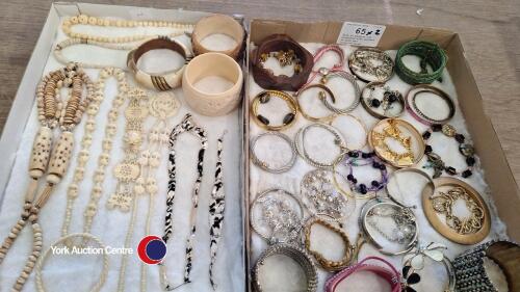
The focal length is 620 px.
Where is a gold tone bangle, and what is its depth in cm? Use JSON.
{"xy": [452, 221], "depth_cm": 73.7}
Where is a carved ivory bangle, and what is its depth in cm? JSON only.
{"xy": [165, 76], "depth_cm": 76.3}
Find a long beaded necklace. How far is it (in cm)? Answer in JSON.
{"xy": [195, 196], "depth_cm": 71.8}
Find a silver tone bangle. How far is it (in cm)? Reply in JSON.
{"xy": [394, 214], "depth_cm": 73.9}
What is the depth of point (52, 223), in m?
0.695
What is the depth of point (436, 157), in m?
0.775
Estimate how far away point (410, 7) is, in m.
0.952
